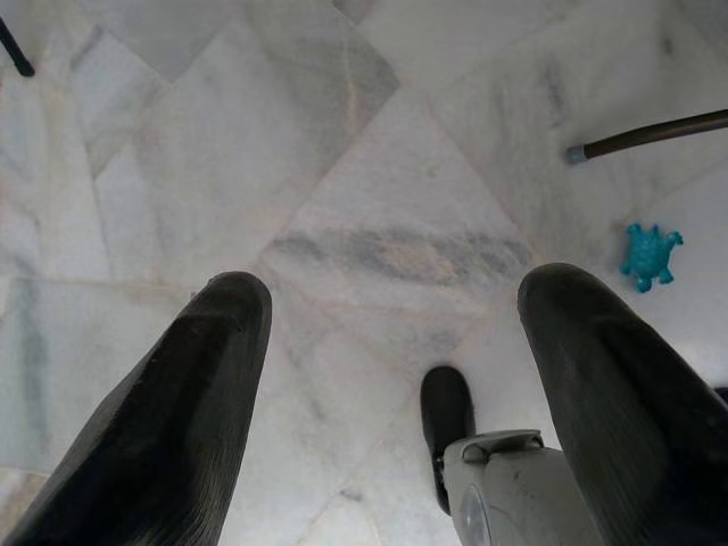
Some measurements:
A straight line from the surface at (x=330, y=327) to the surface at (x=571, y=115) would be 469 millimeters long.
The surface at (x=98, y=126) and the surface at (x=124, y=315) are 335 millimeters apart.
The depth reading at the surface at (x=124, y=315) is 733 millimeters.
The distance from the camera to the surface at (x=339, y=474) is 648 millimeters.
